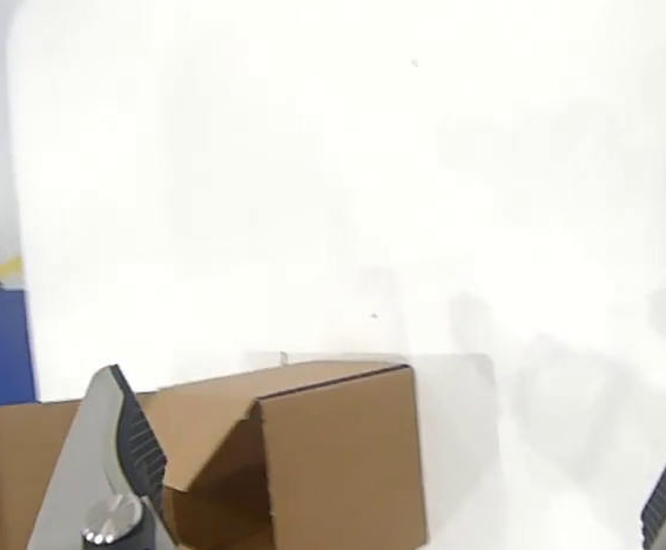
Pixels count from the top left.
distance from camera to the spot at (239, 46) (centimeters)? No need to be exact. 34 cm.
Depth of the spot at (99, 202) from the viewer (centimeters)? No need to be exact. 50 cm.
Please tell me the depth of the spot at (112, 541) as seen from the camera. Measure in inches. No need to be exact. 3 in.
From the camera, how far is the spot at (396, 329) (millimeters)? 252 mm.
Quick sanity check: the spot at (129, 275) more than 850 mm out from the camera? No.
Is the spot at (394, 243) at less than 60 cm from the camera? Yes.
